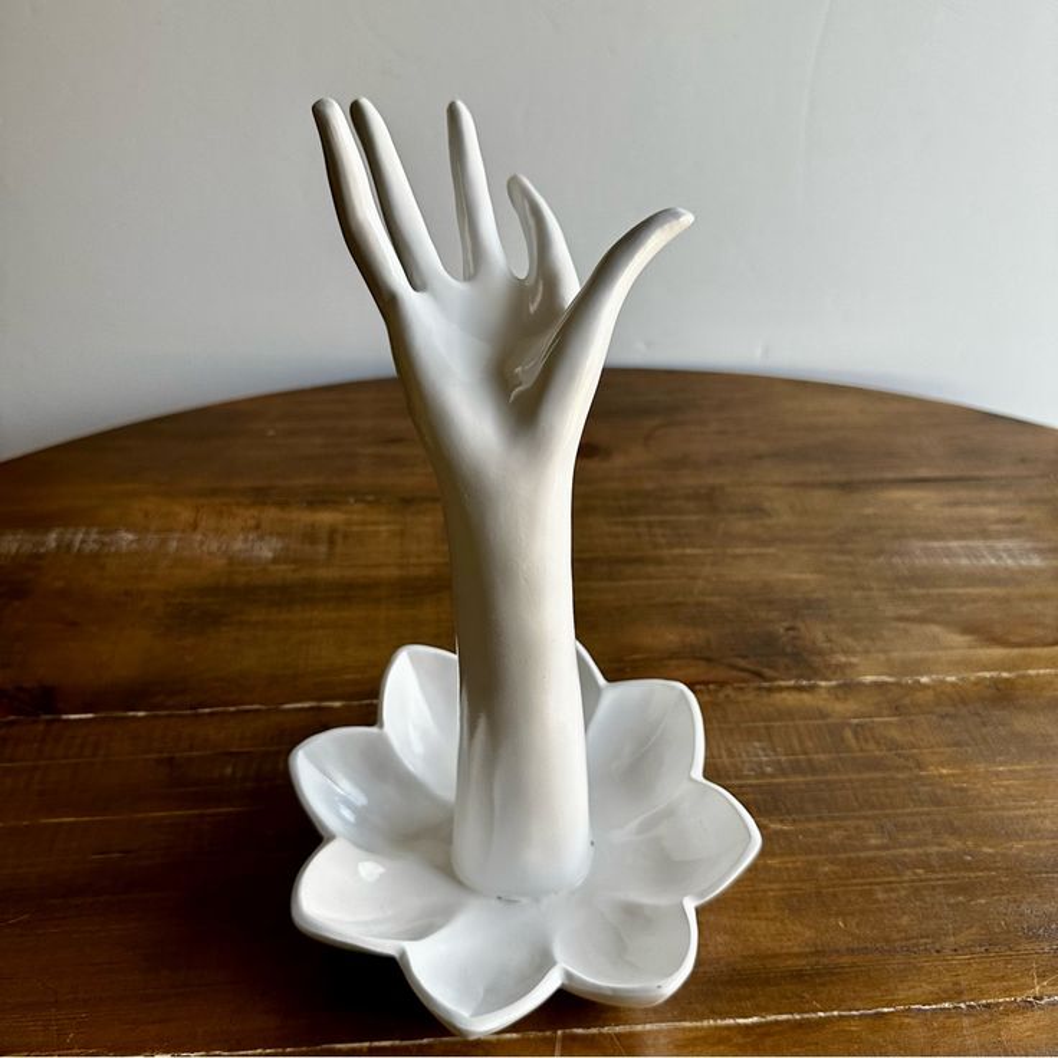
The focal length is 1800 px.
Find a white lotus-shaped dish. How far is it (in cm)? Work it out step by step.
Location: (493, 933)
Edge pixels: (321, 847), (748, 860)
Apparent span = sqrt((748 - 321)^2 + (860 - 847)^2) = 427 px
True span: about 13.6 cm
Distance from the camera = focal length * true span / apparent span = 1800 * 13.6 / 427 = 57.3 cm
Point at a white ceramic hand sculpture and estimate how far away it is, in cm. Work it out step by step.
Location: (498, 473)
Edge pixels: (452, 105), (544, 893)
Apparent span = sqrt((544 - 452)^2 + (893 - 105)^2) = 793 px
True span: about 23.1 cm
Distance from the camera = focal length * true span / apparent span = 1800 * 23.1 / 793 = 52.4 cm
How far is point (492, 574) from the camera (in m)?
0.52
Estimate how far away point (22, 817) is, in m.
0.62
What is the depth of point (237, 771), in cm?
64.0
